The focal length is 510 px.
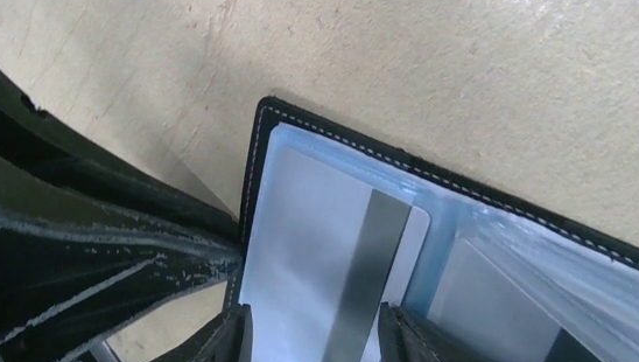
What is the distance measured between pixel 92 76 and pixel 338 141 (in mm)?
138

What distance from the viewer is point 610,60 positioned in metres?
0.115

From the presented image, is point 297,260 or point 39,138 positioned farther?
point 297,260

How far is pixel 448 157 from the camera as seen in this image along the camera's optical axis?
0.142m

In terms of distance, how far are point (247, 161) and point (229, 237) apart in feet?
0.098

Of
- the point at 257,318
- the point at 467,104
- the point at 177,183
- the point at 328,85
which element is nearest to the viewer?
the point at 467,104

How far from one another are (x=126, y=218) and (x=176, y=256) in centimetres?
2.4

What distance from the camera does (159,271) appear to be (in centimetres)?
16.4

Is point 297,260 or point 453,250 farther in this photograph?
point 297,260

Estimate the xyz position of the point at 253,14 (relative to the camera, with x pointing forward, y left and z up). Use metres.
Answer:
(0.172, 0.022, 0.056)

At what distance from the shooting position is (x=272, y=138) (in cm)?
16.6

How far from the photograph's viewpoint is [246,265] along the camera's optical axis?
0.598 feet

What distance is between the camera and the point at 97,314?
16.3 centimetres

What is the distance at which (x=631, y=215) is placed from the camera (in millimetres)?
118

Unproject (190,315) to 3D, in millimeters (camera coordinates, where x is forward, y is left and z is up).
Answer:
(224, 58, -60)

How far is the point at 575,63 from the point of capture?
0.392 ft

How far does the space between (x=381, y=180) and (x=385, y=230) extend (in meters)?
0.015

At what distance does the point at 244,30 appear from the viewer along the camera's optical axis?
17.6 cm

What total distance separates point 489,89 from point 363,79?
3.8cm

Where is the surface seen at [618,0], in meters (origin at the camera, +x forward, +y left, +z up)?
(0.112, -0.066, 0.040)

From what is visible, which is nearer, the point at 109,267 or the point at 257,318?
the point at 109,267

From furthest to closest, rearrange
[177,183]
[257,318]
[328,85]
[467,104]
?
[177,183], [257,318], [328,85], [467,104]
